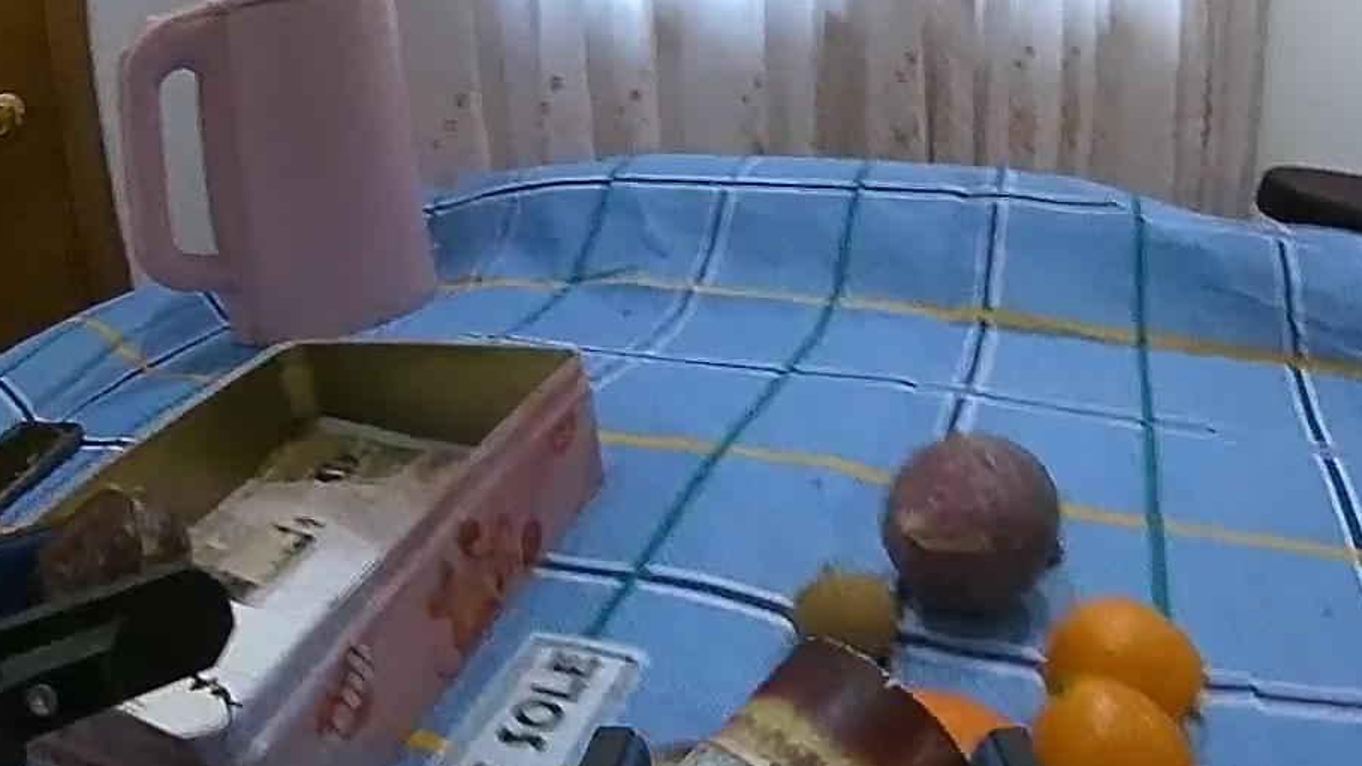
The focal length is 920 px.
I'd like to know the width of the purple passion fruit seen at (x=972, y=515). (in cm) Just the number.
4.8
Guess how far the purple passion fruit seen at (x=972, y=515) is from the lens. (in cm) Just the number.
23.3
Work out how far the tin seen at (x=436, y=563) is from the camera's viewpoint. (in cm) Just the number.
22.5
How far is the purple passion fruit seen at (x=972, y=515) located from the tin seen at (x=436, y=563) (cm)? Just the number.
13.9
